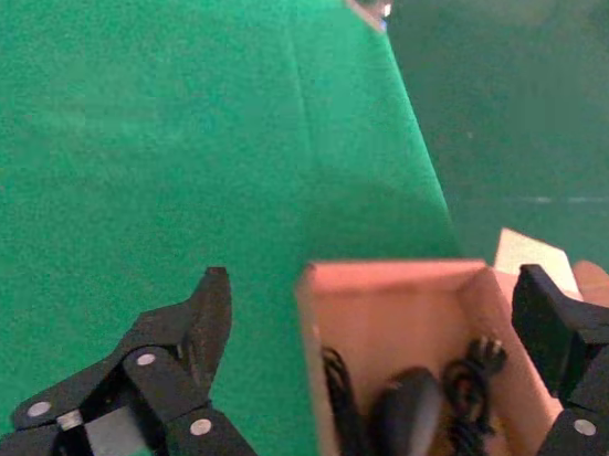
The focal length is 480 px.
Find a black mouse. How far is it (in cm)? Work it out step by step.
Position in the image: (408, 405)
Endpoints: (370, 413), (436, 430)
Span in the image = sqrt((436 - 370)^2 + (430 - 413)^2) = 68 px
True span ≈ 5.3 cm
Depth = focal length * true span / span in the image = 480 * 5.3 / 68 = 37.4 cm
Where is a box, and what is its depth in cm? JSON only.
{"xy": [398, 314], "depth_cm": 43.8}
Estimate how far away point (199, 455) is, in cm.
8.0
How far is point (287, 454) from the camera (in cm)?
35.2
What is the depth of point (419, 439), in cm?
36.9
